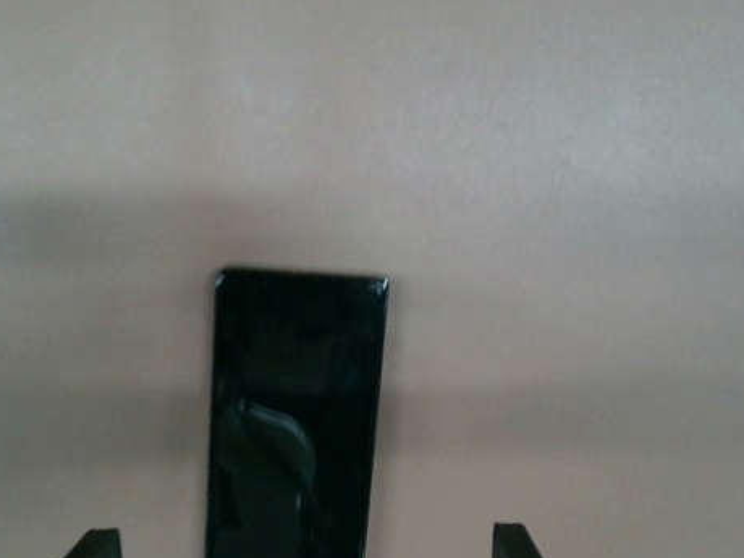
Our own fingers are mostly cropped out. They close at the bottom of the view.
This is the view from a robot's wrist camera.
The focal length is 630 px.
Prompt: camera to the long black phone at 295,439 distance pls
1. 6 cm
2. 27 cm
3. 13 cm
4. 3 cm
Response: 2

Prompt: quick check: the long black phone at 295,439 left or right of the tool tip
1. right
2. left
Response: 2

